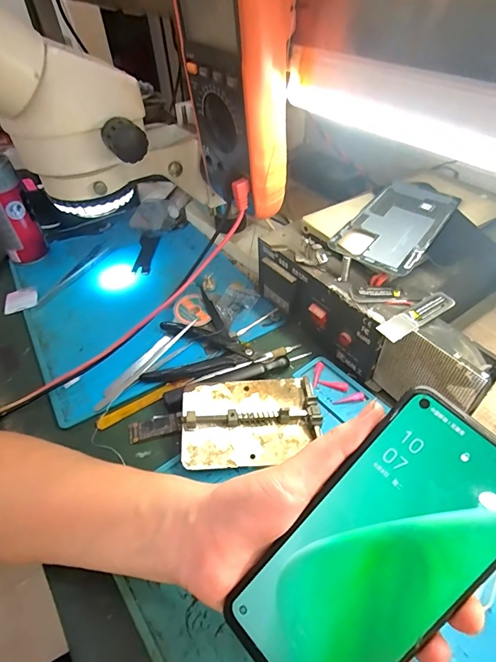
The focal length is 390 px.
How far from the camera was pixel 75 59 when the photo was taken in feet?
1.006

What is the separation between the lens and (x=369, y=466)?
195 millimetres

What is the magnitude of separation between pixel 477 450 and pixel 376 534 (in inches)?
2.42

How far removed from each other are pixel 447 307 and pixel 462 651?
22.4cm

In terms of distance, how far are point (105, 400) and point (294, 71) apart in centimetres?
31.4

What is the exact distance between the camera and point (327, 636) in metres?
0.188

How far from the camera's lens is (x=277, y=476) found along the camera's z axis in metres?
0.205

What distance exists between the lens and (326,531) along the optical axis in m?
0.197

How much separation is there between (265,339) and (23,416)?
0.246 m

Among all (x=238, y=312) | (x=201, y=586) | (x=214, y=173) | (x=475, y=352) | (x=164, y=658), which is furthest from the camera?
(x=238, y=312)

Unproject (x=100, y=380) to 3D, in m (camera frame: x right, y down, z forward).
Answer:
(-0.145, 0.049, 0.386)

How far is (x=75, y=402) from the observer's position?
14.73 inches

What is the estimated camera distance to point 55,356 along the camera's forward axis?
1.370 ft

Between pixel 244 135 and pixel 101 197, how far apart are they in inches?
6.98

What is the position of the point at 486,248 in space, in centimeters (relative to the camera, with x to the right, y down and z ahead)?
(21.9, -7.5, 36.0)

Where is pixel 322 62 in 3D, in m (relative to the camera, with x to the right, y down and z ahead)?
(0.048, -0.174, 0.255)

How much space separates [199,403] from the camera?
35.0cm

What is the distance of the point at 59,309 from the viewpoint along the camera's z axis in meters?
0.471

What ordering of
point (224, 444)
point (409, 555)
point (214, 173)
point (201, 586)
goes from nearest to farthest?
1. point (409, 555)
2. point (201, 586)
3. point (224, 444)
4. point (214, 173)

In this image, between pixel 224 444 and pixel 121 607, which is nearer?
pixel 121 607

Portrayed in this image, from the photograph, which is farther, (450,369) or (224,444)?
(224,444)

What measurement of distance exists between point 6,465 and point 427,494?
0.263 m
